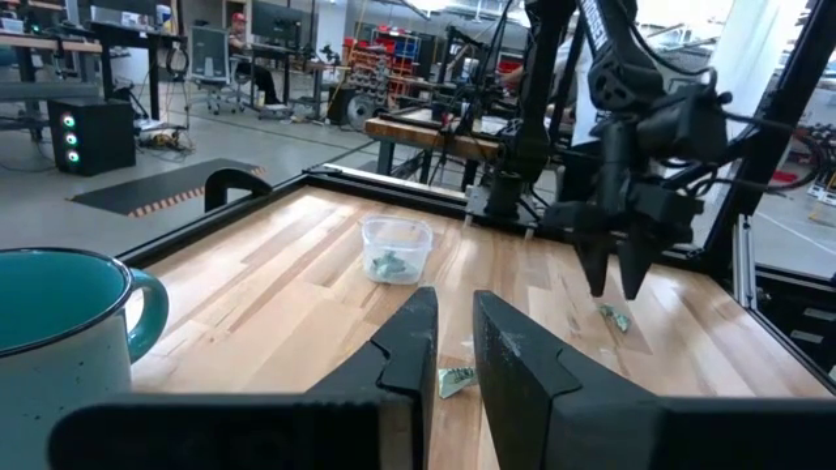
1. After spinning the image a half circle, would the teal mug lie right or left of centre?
right
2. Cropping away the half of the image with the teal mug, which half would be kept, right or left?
right
